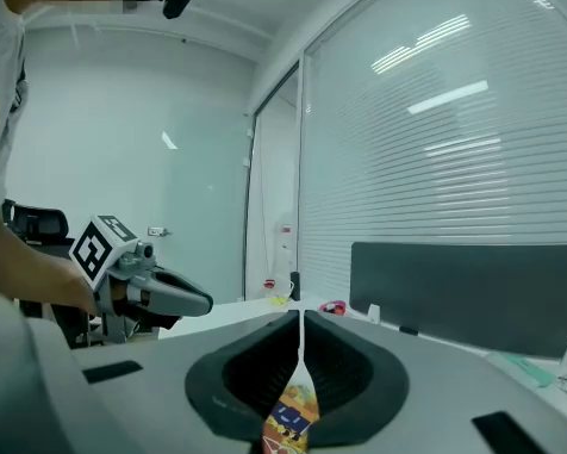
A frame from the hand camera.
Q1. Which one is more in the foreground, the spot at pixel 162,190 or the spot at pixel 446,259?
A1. the spot at pixel 446,259

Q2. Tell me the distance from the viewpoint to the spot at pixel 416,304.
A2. around 38.6 cm

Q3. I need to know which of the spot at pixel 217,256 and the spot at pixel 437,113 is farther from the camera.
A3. the spot at pixel 217,256

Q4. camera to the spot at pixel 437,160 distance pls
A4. around 39.0 cm

